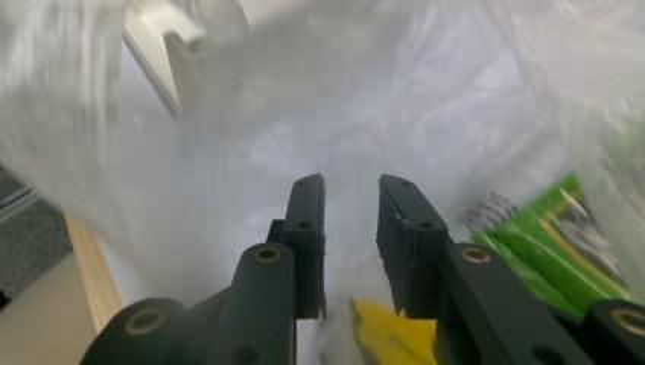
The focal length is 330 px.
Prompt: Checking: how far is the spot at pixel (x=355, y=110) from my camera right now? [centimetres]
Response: 20.6 centimetres

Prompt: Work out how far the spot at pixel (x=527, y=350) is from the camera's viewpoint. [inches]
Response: 1.8 inches

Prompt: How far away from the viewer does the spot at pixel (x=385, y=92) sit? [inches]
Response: 8.3 inches

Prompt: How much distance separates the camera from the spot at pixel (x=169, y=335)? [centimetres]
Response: 5.2 centimetres

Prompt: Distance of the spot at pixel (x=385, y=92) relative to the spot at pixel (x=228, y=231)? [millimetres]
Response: 128 millimetres

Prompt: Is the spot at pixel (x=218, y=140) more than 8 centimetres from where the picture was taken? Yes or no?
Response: Yes

